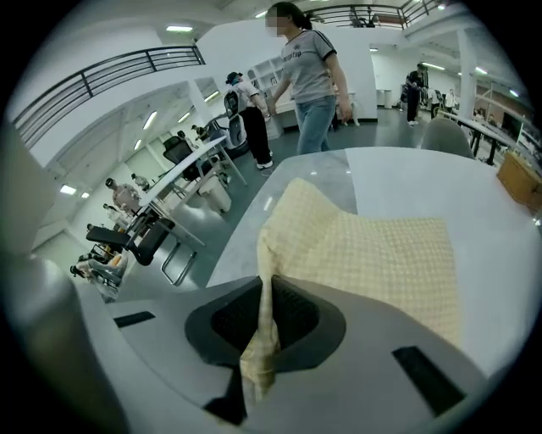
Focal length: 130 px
[request] Which is closest to the camera between the spot at (158,239) and the spot at (249,262)?
[reply] the spot at (249,262)
[request] Estimate the camera's range to the spot at (227,181). Answer in m.
[reply] 2.16 m
[request] Report the point-to-point distance between the spot at (158,239) and the spot at (183,247). Answer in m.
[reply] 0.61 m
[request] Is the spot at (179,152) nearer to the point the photo was taken from than the spot at (232,221)? Yes or no?
[reply] no
[request] At what distance from the camera does the spot at (252,185) appear in m?
[reply] 1.84 m
[request] Camera distance of the spot at (183,247) in m?
[reply] 1.49 m
[request] How far from the spot at (232,221) is the spot at (249,262) in m?
[reply] 1.33 m
